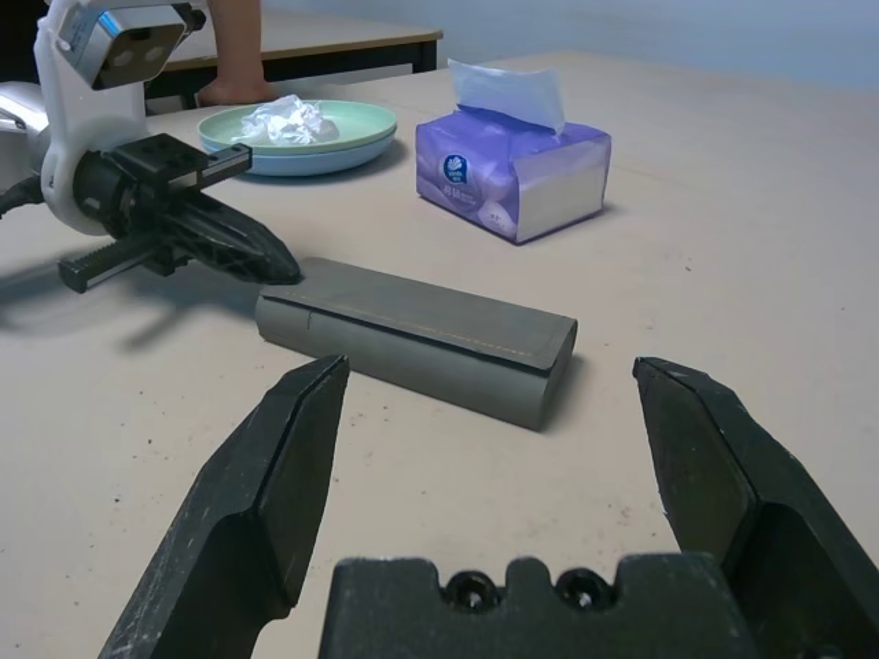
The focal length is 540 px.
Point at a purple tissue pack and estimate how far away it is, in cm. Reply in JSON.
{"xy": [514, 175], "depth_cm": 35.4}
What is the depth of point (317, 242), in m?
0.375
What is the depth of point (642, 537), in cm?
18.5
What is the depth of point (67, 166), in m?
0.263
